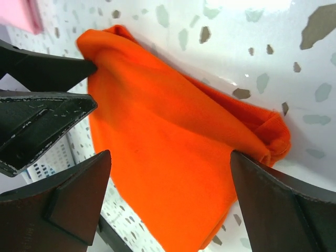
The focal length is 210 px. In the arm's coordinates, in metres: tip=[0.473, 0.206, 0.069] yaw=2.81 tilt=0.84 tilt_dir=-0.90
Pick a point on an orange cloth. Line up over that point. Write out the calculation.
Orange cloth: at (163, 142)
Going straight down, the gripper lands at: (196, 139)
Offset right in the image ~ -0.037 m
Offset up in the image ~ -0.018 m
Image right, in the arm's axes = (cos(yaw), sin(yaw)) = (cos(2.81), sin(2.81)) = (-0.946, 0.326)
Image up, in the arm's axes = (-sin(yaw), cos(yaw)) = (-0.326, -0.946)
Move = offset right * image right + offset up * image up = -0.037 * (-0.946, 0.326) + (-0.018) * (-0.326, -0.946) = (0.041, 0.005) m
Goal = tip + move = (0.473, 0.206) + (0.041, 0.005) = (0.514, 0.211) m
Distance to move = sqrt(0.041**2 + 0.005**2) = 0.041 m
Lined up to begin with (within 0.02 m)? 0.041 >= 0.02, so no
